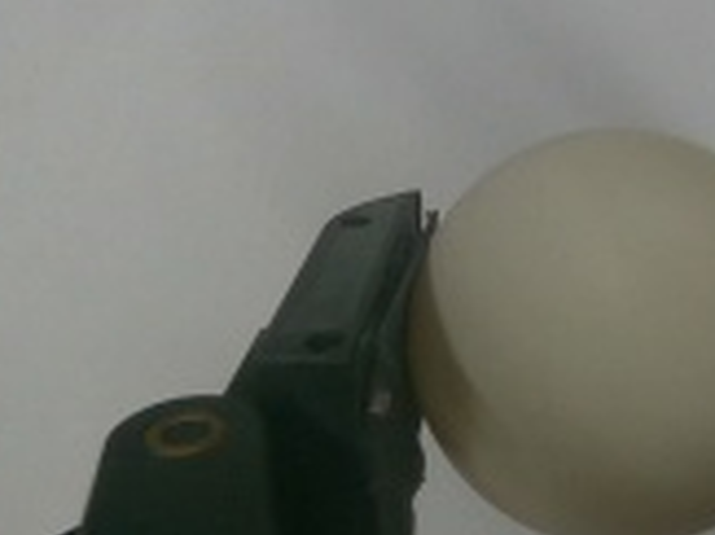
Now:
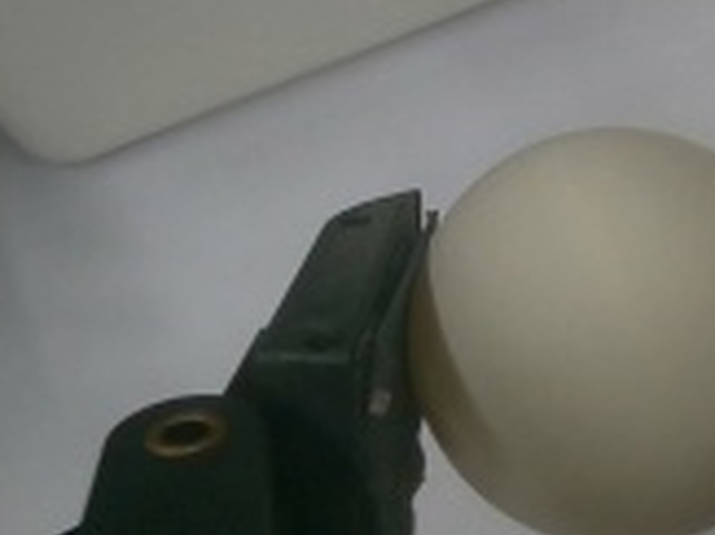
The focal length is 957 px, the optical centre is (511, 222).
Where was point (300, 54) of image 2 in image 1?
out of view
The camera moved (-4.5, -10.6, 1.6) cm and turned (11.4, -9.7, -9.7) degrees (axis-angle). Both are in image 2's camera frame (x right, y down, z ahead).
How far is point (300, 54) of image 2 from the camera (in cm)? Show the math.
In image 1: out of view, so can't triangulate
Depth by eye ≈ 29.5 cm
